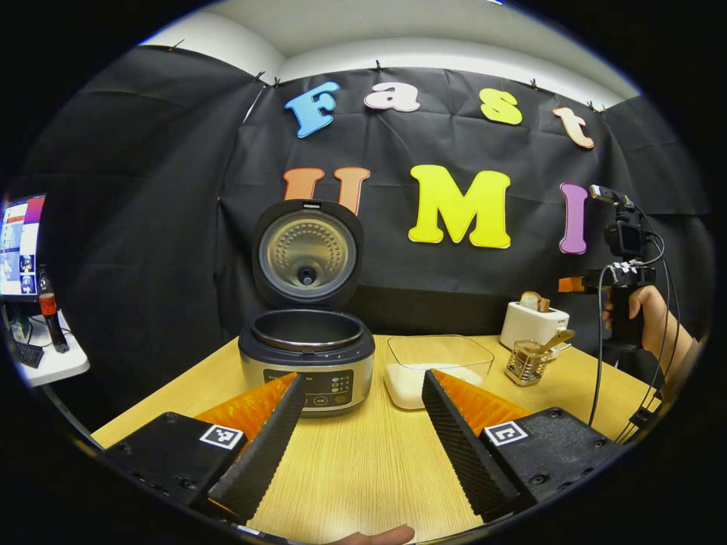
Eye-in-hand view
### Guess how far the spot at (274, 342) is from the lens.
28.8 centimeters

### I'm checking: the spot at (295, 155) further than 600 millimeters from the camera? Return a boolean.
true

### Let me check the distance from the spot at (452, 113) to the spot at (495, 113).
17.5 centimeters

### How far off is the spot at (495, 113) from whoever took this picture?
59.8 centimeters

